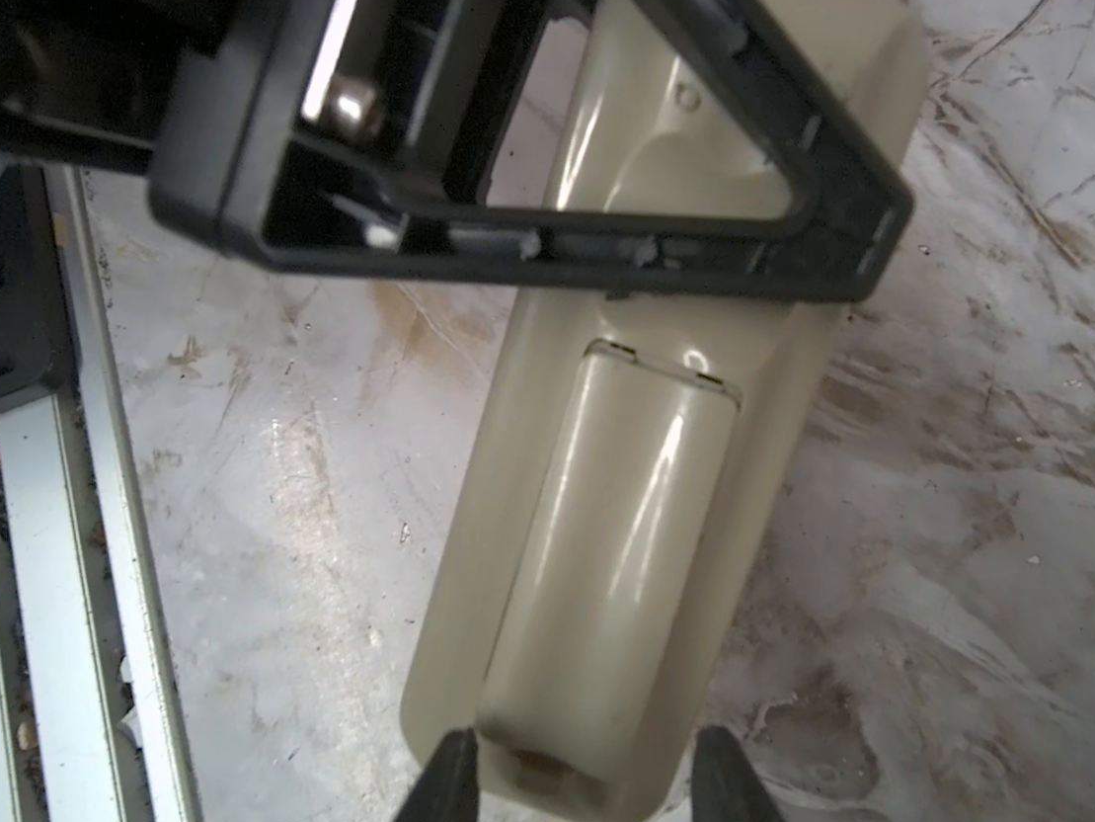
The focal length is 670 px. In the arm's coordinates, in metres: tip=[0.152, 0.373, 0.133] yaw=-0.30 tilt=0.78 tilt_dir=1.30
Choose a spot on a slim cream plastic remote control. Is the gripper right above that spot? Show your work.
Slim cream plastic remote control: pixel (766, 433)
Going straight down, the gripper lands at: (580, 757)
Gap right in the image ≈ 0.028 m
Gap up in the image ≈ 0.043 m
Image right, in the arm's axes = (cos(yaw), sin(yaw)) = (cos(-0.30), sin(-0.30)) = (0.955, -0.296)
Image up, in the arm's axes = (-sin(yaw), cos(yaw)) = (0.296, 0.955)
Move = gap right × image right + gap up × image up = 0.028 × (0.955, -0.296) + 0.043 × (0.296, 0.955) = (0.039, 0.033) m
Target = tip + move = (0.152, 0.373) + (0.039, 0.033) = (0.191, 0.406) m
Length of the move = √(0.039² + 0.033²) = 0.051 m
Lined up (within 0.02 m)? 0.051 ≥ 0.02, so no
